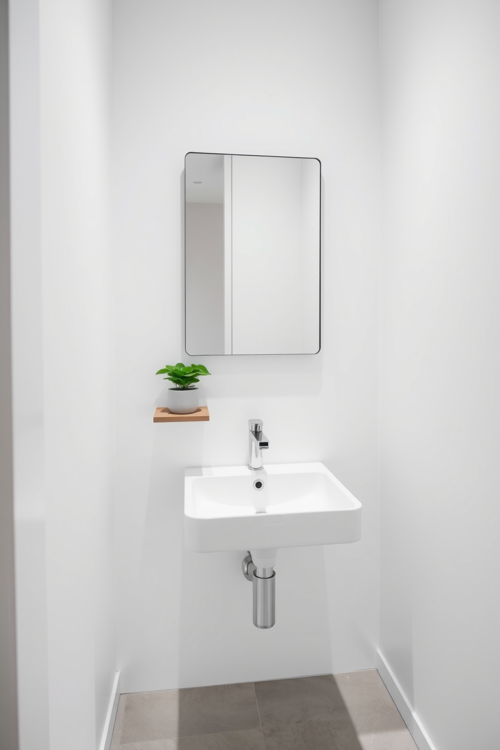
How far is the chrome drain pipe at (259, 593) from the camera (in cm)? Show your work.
Endpoints: (260, 551), (259, 628)
Real span ≈ 25.7 cm
Apparent span = sqrt((260 - 259)^2 + (628 - 551)^2) = 77 px
Focal length ≈ 480 px
Depth = focal length * real span / apparent span = 480 * 25.7 / 77 = 160.2 cm
